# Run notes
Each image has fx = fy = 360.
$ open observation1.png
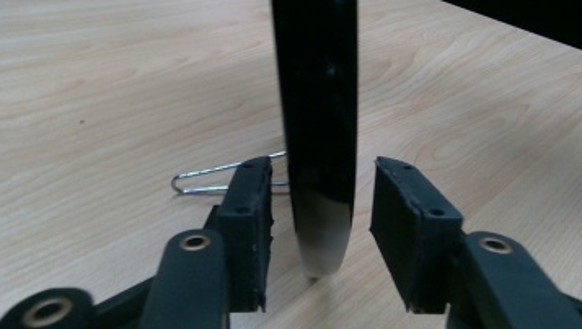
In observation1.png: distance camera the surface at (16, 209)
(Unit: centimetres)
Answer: 18.2
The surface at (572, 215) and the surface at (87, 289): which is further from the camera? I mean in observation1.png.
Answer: surface at (572, 215)
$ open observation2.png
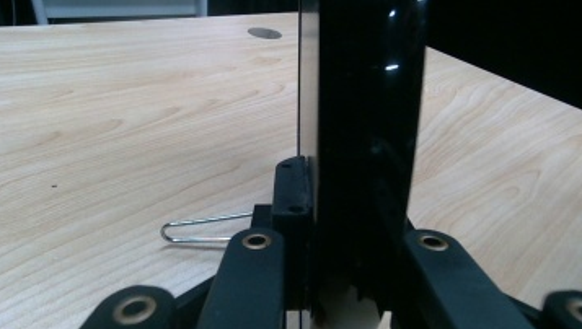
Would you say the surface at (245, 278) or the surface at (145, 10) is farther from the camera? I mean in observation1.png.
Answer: surface at (145, 10)
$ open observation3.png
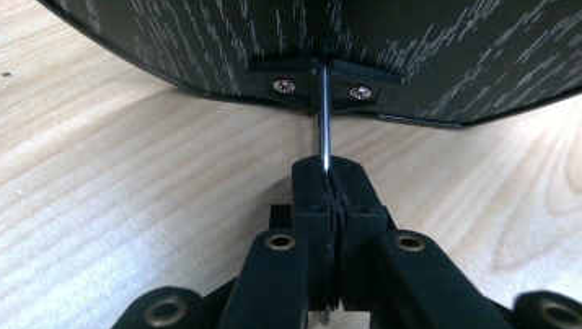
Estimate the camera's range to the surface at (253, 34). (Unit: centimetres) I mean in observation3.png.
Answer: 9.3
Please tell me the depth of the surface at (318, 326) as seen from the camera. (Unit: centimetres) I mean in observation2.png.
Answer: 7.5
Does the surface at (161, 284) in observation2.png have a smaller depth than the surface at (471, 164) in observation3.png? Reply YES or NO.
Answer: NO
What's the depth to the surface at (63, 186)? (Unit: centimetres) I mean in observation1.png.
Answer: 19.8
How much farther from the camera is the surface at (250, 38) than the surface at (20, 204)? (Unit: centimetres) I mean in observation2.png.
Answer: 28.8
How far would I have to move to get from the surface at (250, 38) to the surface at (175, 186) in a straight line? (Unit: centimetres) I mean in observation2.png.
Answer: 31.7
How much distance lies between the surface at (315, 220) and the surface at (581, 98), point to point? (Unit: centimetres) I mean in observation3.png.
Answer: 14.0
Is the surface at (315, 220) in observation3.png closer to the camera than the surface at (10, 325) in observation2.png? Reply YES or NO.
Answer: YES
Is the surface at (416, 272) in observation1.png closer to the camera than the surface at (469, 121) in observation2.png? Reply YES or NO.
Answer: YES
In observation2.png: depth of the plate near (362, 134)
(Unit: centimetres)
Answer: 5.5
